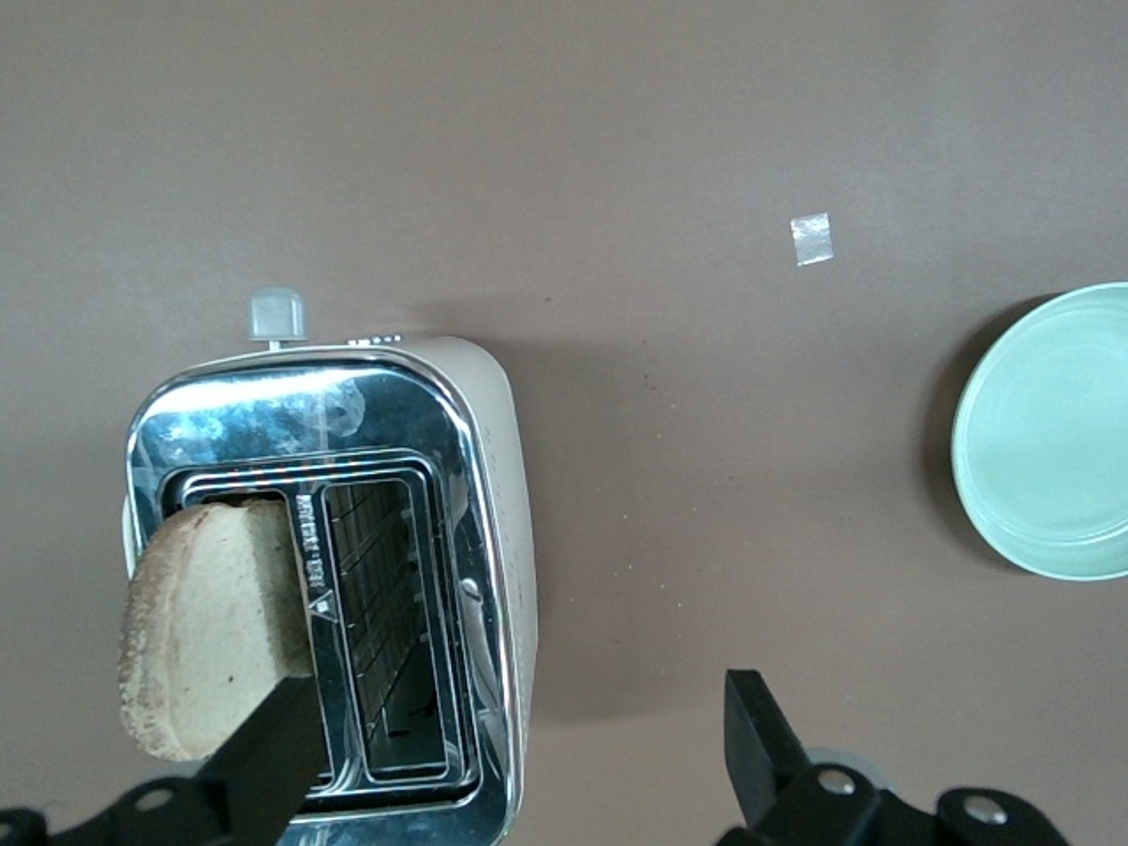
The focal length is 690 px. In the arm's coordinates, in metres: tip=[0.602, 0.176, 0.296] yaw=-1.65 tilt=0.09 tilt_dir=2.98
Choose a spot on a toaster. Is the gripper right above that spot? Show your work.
Toaster: pixel (385, 441)
Where the gripper would land: (557, 444)
Gap right in the image ≈ -0.064 m
Gap up in the image ≈ 0.039 m
Image right, in the arm's axes = (cos(yaw), sin(yaw)) = (cos(-1.65), sin(-1.65)) = (-0.079, -0.997)
Image up, in the arm's axes = (-sin(yaw), cos(yaw)) = (0.997, -0.079)
Move = gap right × image right + gap up × image up = -0.064 × (-0.079, -0.997) + 0.039 × (0.997, -0.079) = (0.044, 0.061) m
Target = tip + move = (0.602, 0.176) + (0.044, 0.061) = (0.646, 0.237) m
Length of the move = √(0.044² + 0.061²) = 0.075 m
Lined up (within 0.02 m)? 0.075 ≥ 0.02, so no
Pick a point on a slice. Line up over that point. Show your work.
Slice: pixel (214, 630)
Where the gripper would land: (557, 444)
Gap right in the image ≈ -0.128 m
Gap up in the image ≈ -0.028 m
Image right, in the arm's axes = (cos(yaw), sin(yaw)) = (cos(-1.65), sin(-1.65)) = (-0.079, -0.997)
Image up, in the arm's axes = (-sin(yaw), cos(yaw)) = (0.997, -0.079)
Move = gap right × image right + gap up × image up = -0.128 × (-0.079, -0.997) + (-0.028) × (0.997, -0.079) = (-0.018, 0.130) m
Target = tip + move = (0.602, 0.176) + (-0.018, 0.130) = (0.584, 0.306) m
Length of the move = √((-0.018)² + 0.130²) = 0.131 m
Already lined up (within 0.02 m)? 0.131 ≥ 0.02, so no
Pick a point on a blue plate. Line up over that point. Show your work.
Blue plate: pixel (1040, 432)
Where the gripper would land: (557, 444)
Gap right in the image ≈ 0.328 m
Gap up in the image ≈ 0.001 m
Image right, in the arm's axes = (cos(yaw), sin(yaw)) = (cos(-1.65), sin(-1.65)) = (-0.079, -0.997)
Image up, in the arm's axes = (-sin(yaw), cos(yaw)) = (0.997, -0.079)
Move = gap right × image right + gap up × image up = 0.328 × (-0.079, -0.997) + 0.001 × (0.997, -0.079) = (-0.025, -0.327) m
Target = tip + move = (0.602, 0.176) + (-0.025, -0.327) = (0.577, -0.151) m
Length of the move = √((-0.025)² + (-0.327)²) = 0.328 m
Already lined up (within 0.02 m)? 0.328 ≥ 0.02, so no
